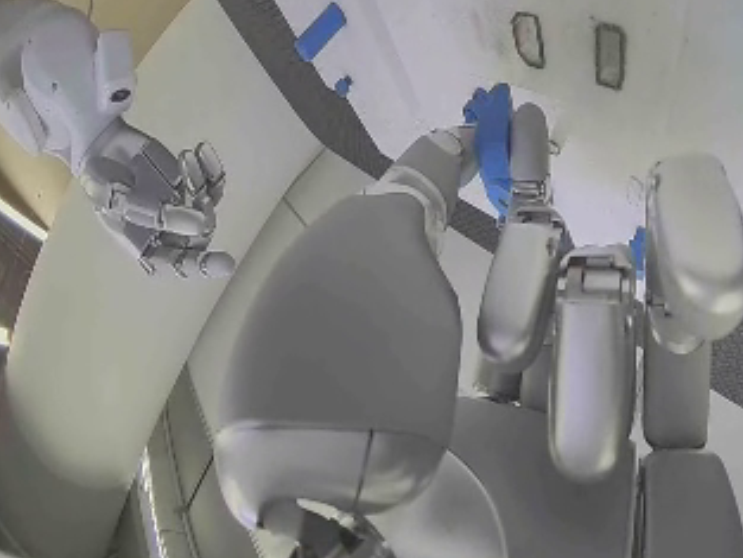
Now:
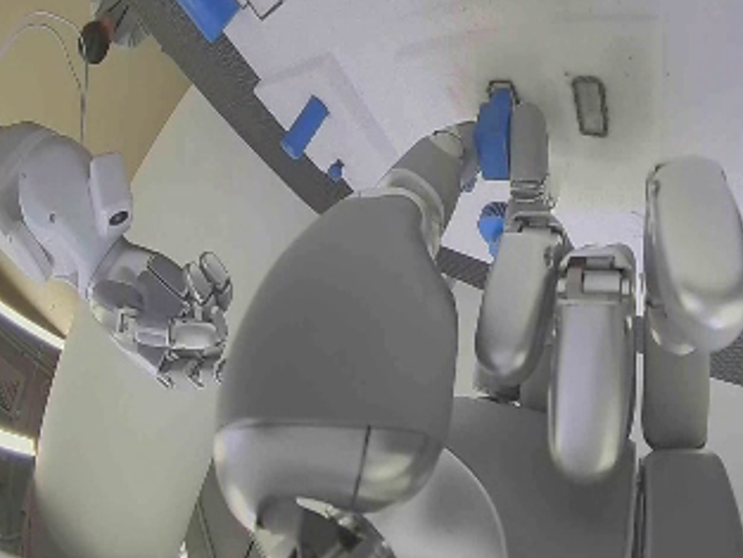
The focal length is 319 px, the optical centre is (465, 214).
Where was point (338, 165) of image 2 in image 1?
[346, 81]
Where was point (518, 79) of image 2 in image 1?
[544, 15]
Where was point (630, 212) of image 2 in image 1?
[636, 181]
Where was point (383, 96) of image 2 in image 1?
[404, 12]
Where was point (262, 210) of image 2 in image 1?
[259, 123]
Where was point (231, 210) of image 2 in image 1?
[228, 118]
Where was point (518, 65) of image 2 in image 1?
[547, 1]
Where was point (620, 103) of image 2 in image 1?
[638, 58]
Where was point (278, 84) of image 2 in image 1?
out of view
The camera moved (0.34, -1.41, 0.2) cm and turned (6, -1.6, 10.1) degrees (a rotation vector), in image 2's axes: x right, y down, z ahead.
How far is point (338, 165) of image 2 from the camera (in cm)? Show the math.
Same point in image 1: (346, 81)
Lens distortion: too large to triangulate
Estimated depth ≈ 27.7 cm
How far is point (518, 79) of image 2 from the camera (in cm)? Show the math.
Same point in image 1: (544, 15)
Lens distortion: too large to triangulate
Estimated depth ≈ 12.0 cm
